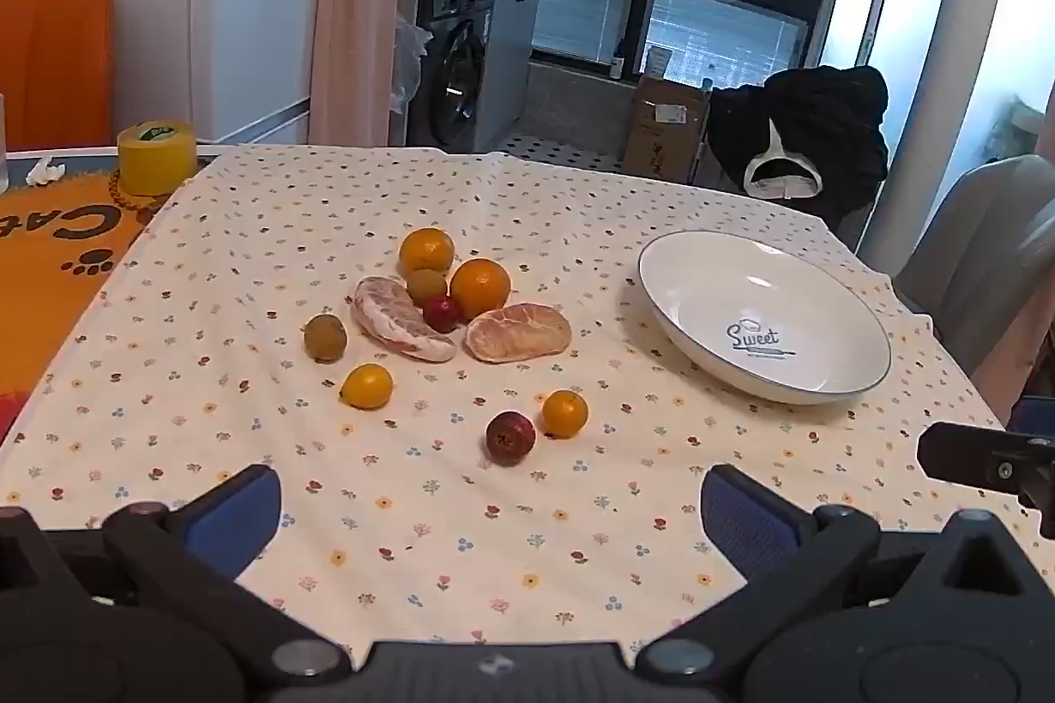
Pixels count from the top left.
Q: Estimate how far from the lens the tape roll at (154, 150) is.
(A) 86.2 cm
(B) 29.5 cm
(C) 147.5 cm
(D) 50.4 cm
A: (D) 50.4 cm
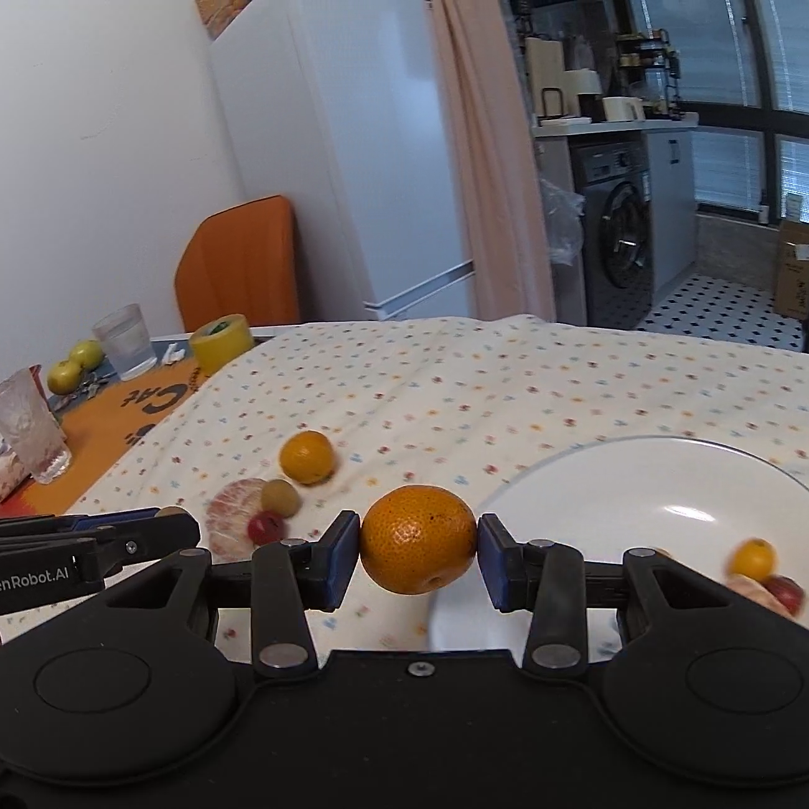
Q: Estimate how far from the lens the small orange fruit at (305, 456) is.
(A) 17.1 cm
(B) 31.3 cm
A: (B) 31.3 cm
